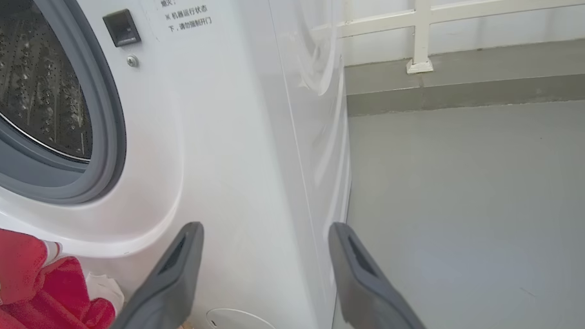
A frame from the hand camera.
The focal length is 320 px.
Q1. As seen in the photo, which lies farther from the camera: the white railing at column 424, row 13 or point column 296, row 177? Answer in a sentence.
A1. Depth comparison of the white railing at column 424, row 13 and point column 296, row 177: the farther is the white railing at column 424, row 13.

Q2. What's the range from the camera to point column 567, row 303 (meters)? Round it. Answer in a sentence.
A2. Relative to the camera, point column 567, row 303 sits at a depth of 0.44 m.

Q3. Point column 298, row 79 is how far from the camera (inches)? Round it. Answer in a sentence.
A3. Point column 298, row 79 is at a depth of 11 in.

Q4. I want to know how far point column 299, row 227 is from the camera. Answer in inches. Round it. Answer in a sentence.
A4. Point column 299, row 227 sits 11 in from the camera.

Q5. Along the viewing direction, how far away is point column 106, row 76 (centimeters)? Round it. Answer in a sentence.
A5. The camera is separated from point column 106, row 76 by 23 cm.

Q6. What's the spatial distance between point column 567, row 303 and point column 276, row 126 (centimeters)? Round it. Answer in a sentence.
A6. The distance separating point column 567, row 303 and point column 276, row 126 is roughly 48 cm.

